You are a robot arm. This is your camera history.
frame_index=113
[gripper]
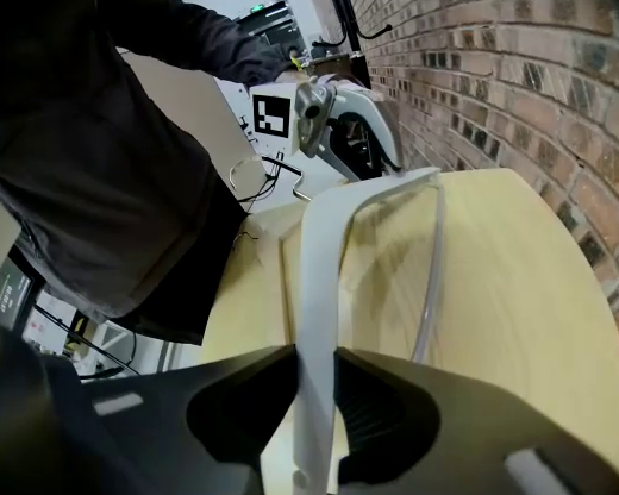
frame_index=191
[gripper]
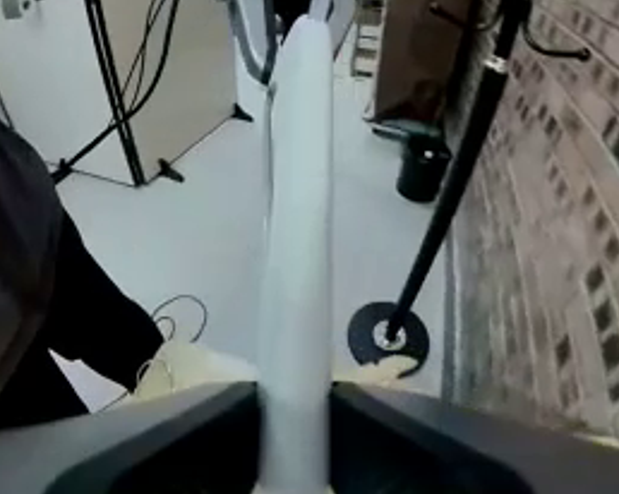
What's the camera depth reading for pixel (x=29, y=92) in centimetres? 137.9 cm
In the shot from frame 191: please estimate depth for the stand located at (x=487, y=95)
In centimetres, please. 58.5 cm
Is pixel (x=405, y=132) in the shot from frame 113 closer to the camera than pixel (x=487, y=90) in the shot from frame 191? no
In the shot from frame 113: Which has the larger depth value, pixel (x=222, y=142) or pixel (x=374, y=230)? pixel (x=222, y=142)
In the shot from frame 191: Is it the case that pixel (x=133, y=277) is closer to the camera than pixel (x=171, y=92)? yes
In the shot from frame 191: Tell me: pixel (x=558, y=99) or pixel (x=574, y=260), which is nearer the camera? pixel (x=574, y=260)
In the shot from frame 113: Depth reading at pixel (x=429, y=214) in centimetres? 24.0 cm
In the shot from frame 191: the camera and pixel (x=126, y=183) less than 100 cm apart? no
